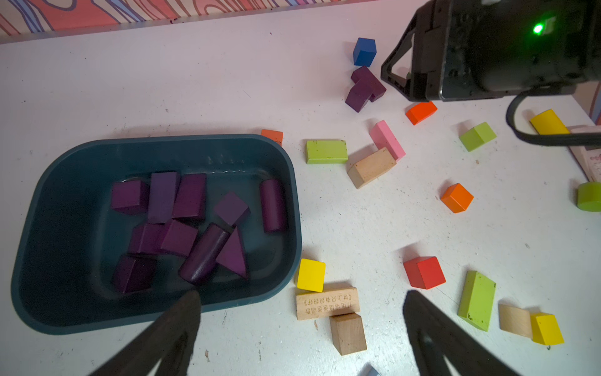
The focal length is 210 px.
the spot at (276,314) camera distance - 9.7 inches
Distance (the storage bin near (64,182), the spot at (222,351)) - 9.1 inches
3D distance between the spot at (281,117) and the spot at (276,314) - 10.1 inches
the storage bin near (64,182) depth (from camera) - 8.3 inches
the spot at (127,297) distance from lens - 9.0 inches
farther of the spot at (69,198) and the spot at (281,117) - The spot at (281,117)
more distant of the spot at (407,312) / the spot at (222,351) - The spot at (222,351)
